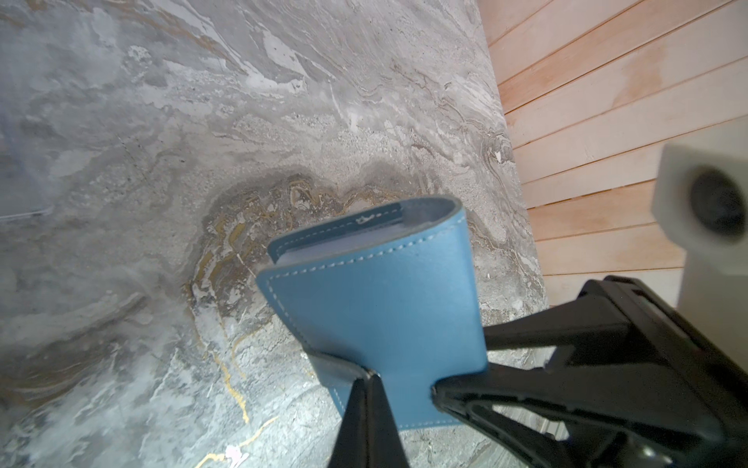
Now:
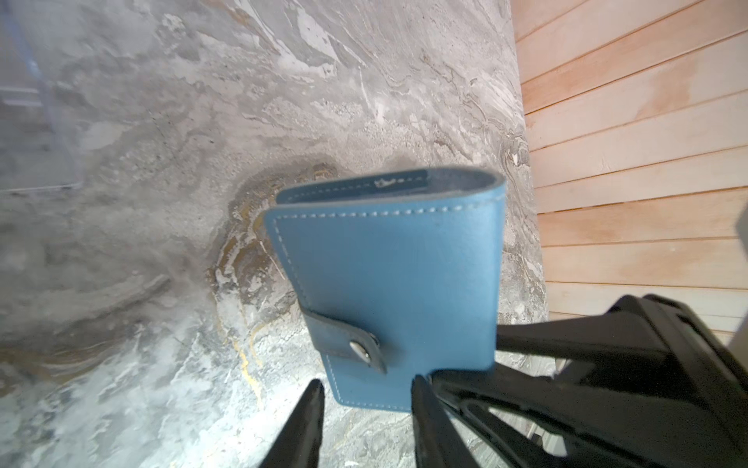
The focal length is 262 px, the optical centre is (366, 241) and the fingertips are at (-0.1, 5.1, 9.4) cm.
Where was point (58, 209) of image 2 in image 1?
[29, 235]
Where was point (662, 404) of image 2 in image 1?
[631, 369]
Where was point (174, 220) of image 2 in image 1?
[148, 239]
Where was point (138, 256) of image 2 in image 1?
[111, 275]
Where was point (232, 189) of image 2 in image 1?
[205, 205]
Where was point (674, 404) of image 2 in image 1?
[640, 367]
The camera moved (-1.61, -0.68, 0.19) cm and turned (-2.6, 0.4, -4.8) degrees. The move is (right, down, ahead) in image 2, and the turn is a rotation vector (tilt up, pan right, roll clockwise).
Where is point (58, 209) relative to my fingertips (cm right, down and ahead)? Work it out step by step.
In image 1: (29, 235)
Lens distortion: small
Without the rotation = (29, 235) rotated by (2.6, -0.4, 4.8) degrees = (25, 194)
Parallax in x = 25 - 58 = -33 px
Pixels from centre = 25 - 366 = -341 px
Depth = (focal length * move right - pixels from centre * move ahead) / parallax = (262 * (-1.61) - (-341) * 0.19) / (-33) = (-421.82 - (-64.79)) / (-33) = -357.03 / (-33) = 10.8 cm
Right of the camera = (x - centre x) * depth / focal length = (58 - 366) * 10.8 / 262 = -12.7 cm
Down from the camera = (y - centre y) * depth / focal length = (209 - 241) * 10.8 / 262 = -1.3 cm
Offset = (right, down, depth) - fingertips = (-12.7, -1.3, 10.8) - (-0.1, 5.1, 9.4) = (-12.6, -6.4, 1.4) cm
Between the fingers? no
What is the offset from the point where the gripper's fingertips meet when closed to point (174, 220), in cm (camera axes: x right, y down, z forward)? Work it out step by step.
In image 1: (148, 239)
Lens distortion: small
Without the rotation = (148, 239) rotated by (2.6, -0.4, 4.8) degrees = (146, 209)
Parallax in x = 146 - 174 = -28 px
Pixels from centre = 146 - 366 = -220 px
Depth = (focal length * move right - pixels from centre * move ahead) / parallax = (262 * (-1.61) - (-220) * 0.19) / (-28) = (-421.82 - (-41.8)) / (-28) = -380.02 / (-28) = 13.6 cm
Right of the camera = (x - centre x) * depth / focal length = (174 - 366) * 13.6 / 262 = -10.0 cm
Down from the camera = (y - centre y) * depth / focal length = (220 - 241) * 13.6 / 262 = -1.1 cm
Offset = (right, down, depth) - fingertips = (-10.0, -1.1, 13.6) - (-0.1, 5.1, 9.4) = (-9.9, -6.2, 4.2) cm
Between the fingers? no
